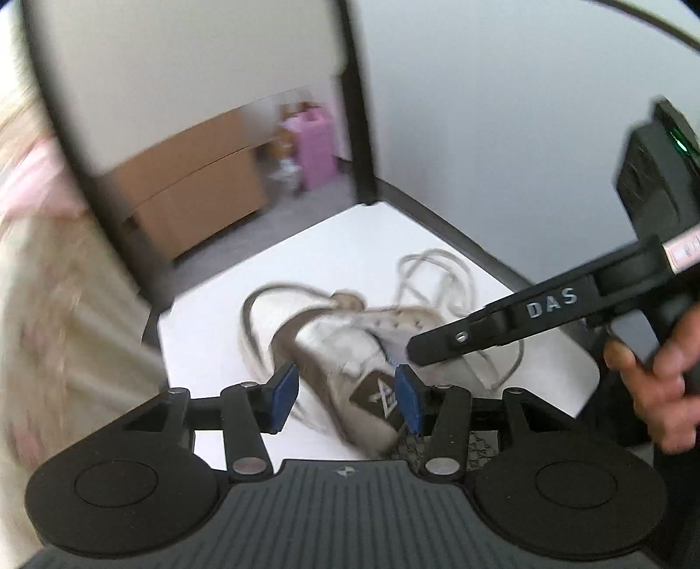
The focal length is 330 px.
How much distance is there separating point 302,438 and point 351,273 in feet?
0.591

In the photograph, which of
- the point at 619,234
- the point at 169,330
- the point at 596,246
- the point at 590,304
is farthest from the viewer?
the point at 596,246

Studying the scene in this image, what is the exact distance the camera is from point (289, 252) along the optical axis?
38.8 cm

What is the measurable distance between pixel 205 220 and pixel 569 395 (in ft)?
3.348

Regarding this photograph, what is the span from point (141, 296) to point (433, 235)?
0.353 m

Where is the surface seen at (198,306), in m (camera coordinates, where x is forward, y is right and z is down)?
(0.352, -0.168, 0.015)

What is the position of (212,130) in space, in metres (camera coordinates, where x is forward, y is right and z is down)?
(0.790, -0.371, -0.459)

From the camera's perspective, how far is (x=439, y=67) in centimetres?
58.9

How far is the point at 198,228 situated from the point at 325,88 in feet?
2.087

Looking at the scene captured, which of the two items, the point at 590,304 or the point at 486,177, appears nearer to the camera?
the point at 590,304

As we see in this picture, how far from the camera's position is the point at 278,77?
281mm

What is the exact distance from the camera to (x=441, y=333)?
178 mm

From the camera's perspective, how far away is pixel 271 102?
1.234m

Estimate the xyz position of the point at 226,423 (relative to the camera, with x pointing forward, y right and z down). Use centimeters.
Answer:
(7.9, -3.1, 3.5)

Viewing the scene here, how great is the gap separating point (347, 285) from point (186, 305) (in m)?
0.191

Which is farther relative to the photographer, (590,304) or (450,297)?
(450,297)

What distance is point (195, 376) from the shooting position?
0.293m

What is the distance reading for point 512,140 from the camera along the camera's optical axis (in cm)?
56.2

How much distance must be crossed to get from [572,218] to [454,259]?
406mm

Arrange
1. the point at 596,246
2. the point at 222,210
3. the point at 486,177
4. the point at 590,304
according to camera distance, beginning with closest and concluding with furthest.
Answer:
the point at 590,304 → the point at 596,246 → the point at 486,177 → the point at 222,210

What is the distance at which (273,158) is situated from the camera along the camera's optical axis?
116.3 cm

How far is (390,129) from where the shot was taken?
85.5 centimetres
